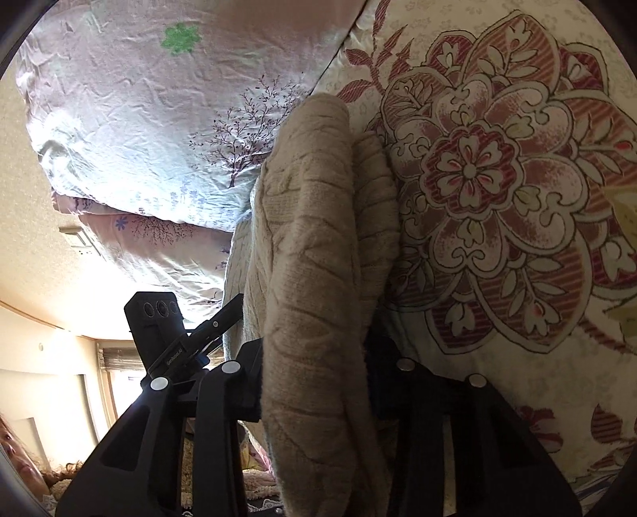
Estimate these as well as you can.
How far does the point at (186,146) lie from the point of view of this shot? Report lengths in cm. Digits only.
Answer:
19.7
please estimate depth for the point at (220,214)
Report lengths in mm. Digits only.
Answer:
326
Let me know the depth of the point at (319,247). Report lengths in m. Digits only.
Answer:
0.073
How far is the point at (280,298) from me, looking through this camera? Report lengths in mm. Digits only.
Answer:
71
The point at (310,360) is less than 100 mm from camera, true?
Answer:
Yes.
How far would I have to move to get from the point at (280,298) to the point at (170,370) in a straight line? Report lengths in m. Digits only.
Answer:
0.193
